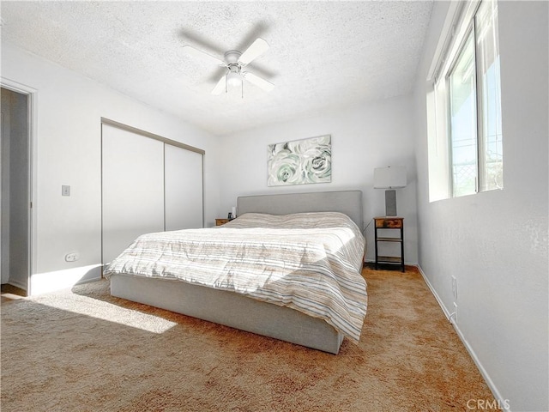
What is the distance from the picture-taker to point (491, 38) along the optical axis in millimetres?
1214

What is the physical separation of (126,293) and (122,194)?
1.65 meters

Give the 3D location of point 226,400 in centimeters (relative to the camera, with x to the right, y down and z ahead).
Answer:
(-21, 83, 100)

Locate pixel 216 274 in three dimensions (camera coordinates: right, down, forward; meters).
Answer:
(-0.40, 0.47, 1.61)

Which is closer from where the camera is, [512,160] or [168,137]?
[512,160]

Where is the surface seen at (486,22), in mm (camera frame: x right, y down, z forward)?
(1156, -997, 1271)

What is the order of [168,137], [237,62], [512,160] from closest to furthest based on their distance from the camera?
[512,160] < [237,62] < [168,137]

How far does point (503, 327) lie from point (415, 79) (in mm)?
3029

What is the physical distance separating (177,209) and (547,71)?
4.20 metres

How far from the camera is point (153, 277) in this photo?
184cm

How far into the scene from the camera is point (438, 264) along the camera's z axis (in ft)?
6.54

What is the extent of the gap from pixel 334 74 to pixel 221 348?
9.89 feet

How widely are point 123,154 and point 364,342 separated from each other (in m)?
3.56

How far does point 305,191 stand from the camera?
13.2 feet

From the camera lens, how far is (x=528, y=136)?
2.46ft

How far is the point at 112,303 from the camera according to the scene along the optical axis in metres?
2.08

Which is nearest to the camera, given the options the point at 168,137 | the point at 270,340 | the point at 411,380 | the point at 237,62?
the point at 411,380

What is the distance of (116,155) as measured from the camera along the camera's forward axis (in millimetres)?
3150

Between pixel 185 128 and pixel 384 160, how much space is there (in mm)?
3396

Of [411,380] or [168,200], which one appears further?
[168,200]

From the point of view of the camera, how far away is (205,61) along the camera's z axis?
2420mm

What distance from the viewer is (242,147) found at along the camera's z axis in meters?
4.67

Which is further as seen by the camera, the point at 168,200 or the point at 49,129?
the point at 168,200
